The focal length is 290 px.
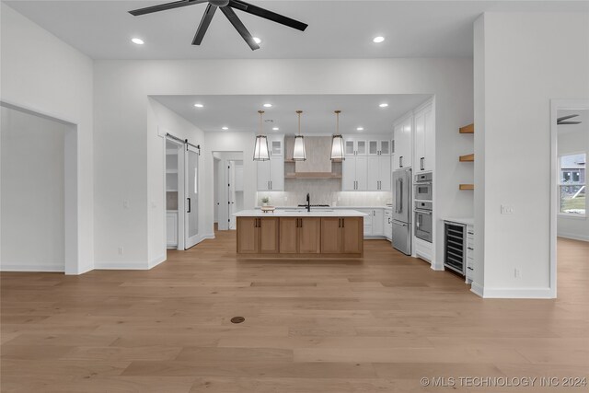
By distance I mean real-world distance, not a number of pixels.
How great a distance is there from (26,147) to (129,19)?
2774mm

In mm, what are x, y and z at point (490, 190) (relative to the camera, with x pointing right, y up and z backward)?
(2342, 66, -3422)

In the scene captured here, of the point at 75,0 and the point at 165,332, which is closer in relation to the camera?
the point at 165,332

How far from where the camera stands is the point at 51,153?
4.51m

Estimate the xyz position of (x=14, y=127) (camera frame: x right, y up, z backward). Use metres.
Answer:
(-4.41, 1.09, -4.49)

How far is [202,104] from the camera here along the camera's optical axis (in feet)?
17.1

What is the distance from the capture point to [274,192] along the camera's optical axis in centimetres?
846

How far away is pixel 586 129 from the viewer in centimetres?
752

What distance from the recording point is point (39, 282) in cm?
402

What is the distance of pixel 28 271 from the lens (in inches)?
177

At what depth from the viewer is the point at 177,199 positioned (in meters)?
6.50

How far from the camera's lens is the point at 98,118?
4.66 meters

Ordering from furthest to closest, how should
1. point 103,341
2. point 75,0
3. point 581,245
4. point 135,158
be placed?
point 581,245, point 135,158, point 75,0, point 103,341

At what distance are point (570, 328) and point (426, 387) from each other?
1878 millimetres

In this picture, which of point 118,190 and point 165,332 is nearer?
point 165,332

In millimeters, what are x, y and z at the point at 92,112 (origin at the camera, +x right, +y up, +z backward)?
(-3287, 1363, -4648)

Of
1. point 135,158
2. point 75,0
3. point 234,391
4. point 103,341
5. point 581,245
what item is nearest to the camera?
point 234,391

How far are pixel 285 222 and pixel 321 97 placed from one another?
2.31m

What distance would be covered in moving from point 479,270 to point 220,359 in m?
3.16

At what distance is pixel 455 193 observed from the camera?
4617 millimetres

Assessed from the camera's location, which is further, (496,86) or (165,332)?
(496,86)

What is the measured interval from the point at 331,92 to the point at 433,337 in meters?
3.64

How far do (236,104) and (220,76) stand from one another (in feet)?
2.05
